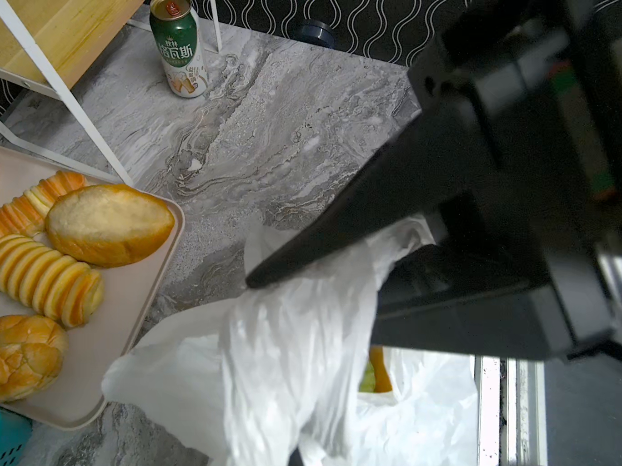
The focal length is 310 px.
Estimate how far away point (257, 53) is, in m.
0.534
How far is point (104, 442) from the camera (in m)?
0.321
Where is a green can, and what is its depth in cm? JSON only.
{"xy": [172, 17], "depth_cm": 39.1}
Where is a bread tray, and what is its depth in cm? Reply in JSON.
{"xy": [69, 404], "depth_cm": 32.9}
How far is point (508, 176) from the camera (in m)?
0.072
